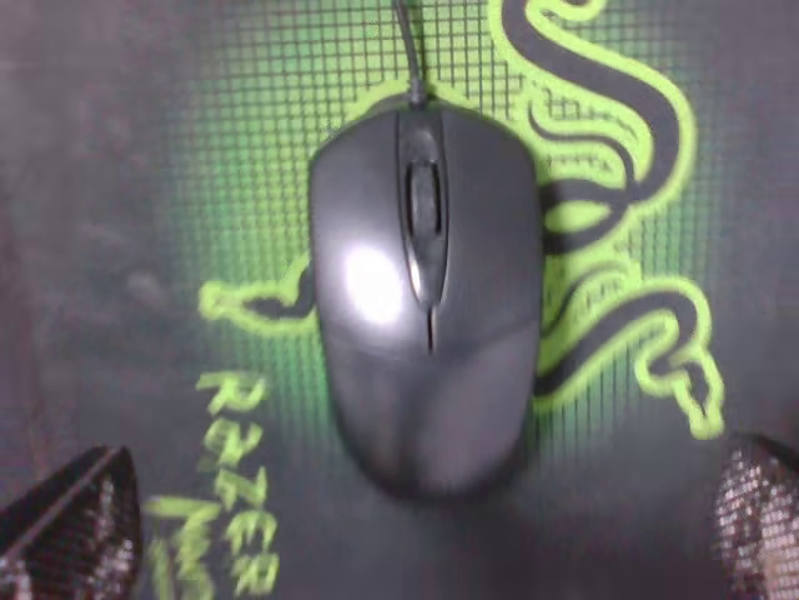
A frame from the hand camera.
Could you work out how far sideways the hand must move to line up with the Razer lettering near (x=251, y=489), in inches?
Something like 1.8 in to the left.
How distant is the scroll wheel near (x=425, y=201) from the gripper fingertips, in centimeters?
Around 8.3 cm to the scroll wheel near (x=425, y=201).
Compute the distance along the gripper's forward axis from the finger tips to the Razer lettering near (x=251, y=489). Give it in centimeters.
Estimated 9.1 cm.
